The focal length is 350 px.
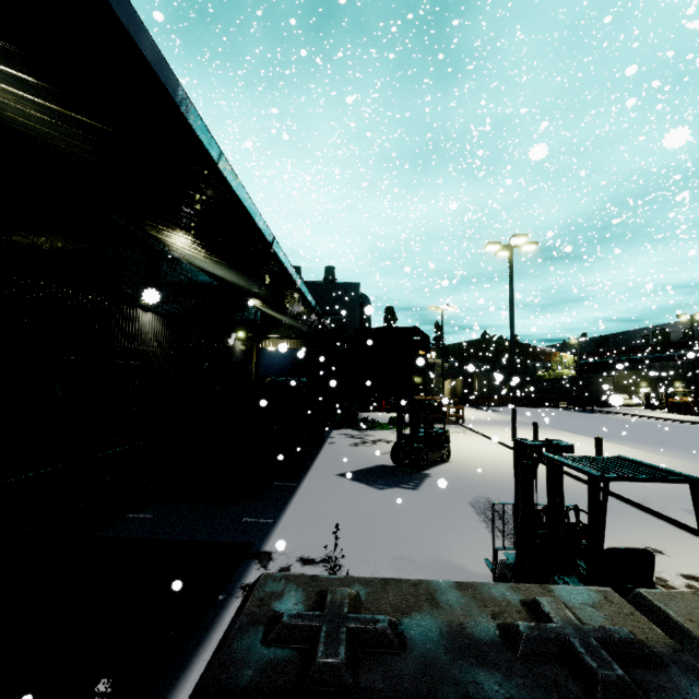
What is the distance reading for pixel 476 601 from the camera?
5.63 ft

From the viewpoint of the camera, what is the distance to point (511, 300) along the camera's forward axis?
57.3 ft

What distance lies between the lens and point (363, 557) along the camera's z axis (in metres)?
5.79

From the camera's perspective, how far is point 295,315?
55.1 feet

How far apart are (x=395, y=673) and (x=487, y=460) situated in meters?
13.4

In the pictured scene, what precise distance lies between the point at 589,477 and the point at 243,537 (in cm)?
577

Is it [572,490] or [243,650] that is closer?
[243,650]

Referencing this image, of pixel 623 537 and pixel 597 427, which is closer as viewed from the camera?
pixel 623 537

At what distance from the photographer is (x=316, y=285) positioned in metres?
26.1

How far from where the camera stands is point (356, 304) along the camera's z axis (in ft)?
84.3

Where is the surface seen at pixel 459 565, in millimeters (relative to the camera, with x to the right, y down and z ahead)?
(1762, 3462, 5609)

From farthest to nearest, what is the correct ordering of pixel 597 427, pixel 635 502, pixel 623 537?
1. pixel 597 427
2. pixel 635 502
3. pixel 623 537

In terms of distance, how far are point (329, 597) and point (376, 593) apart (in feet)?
0.89

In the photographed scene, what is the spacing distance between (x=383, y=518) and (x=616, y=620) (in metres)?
6.35

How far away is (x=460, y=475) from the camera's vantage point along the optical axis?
36.2 feet

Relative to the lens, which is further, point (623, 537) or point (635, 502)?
point (635, 502)

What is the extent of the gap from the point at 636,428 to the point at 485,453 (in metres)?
18.6

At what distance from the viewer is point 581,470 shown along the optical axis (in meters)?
3.12

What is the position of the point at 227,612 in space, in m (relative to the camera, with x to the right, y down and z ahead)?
(-1.52, 3.29, 4.37)

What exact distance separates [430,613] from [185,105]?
4.36 m

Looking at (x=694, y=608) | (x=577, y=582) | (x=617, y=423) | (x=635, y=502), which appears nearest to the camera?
(x=694, y=608)

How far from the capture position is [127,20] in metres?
2.50

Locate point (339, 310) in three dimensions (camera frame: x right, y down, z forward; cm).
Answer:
(-77, -287, 2591)
